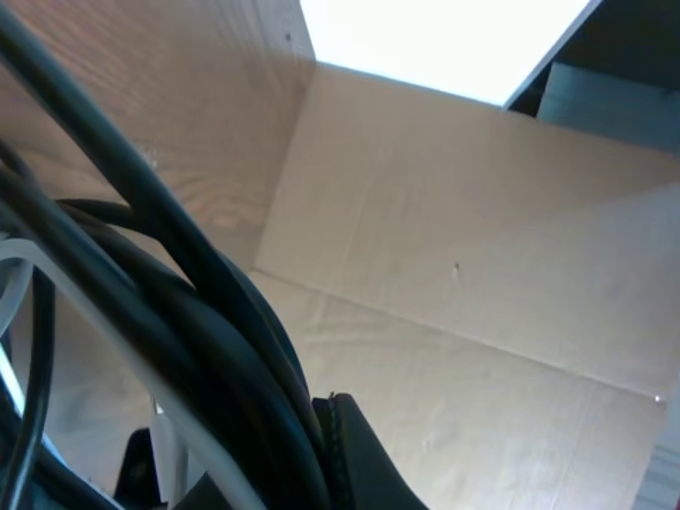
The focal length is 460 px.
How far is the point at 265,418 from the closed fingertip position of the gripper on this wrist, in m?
0.025

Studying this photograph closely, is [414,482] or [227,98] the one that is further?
[414,482]

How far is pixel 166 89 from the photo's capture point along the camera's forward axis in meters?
0.391

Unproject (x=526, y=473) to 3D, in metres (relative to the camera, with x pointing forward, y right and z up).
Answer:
(0.845, 0.333, -0.393)

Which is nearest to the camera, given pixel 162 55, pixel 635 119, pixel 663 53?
pixel 162 55

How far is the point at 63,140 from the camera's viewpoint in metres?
0.286

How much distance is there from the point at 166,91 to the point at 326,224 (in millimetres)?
498

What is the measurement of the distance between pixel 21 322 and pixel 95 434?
210 mm

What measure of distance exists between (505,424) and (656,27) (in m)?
0.682

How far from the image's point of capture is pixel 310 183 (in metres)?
0.866

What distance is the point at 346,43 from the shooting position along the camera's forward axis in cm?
76.2

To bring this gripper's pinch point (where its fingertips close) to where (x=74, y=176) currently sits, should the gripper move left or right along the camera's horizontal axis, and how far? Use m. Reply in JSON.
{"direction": "left", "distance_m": 0.177}

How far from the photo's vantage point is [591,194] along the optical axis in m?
0.825

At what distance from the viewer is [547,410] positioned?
841 mm

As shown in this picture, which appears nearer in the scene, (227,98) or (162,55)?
(162,55)

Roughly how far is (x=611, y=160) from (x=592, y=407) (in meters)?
0.431

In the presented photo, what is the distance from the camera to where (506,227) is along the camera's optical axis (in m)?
0.841

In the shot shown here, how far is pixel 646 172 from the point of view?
2.676 ft

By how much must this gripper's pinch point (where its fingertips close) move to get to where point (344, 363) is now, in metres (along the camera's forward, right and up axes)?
(0.773, 0.015, -0.170)

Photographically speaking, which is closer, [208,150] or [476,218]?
[208,150]

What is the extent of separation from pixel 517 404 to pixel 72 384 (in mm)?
734

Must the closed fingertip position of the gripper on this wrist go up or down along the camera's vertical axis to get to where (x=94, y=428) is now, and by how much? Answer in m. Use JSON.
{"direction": "down", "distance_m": 0.142}

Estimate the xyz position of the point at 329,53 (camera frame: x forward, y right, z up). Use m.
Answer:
(0.818, -0.020, 0.359)

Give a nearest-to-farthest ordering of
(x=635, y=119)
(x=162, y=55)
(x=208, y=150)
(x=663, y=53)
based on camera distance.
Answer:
(x=162, y=55) → (x=208, y=150) → (x=663, y=53) → (x=635, y=119)

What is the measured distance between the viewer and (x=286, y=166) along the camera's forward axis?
0.868m

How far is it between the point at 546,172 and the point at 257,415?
86.3cm

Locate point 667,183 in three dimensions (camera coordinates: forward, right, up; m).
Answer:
(0.813, 0.554, 0.121)
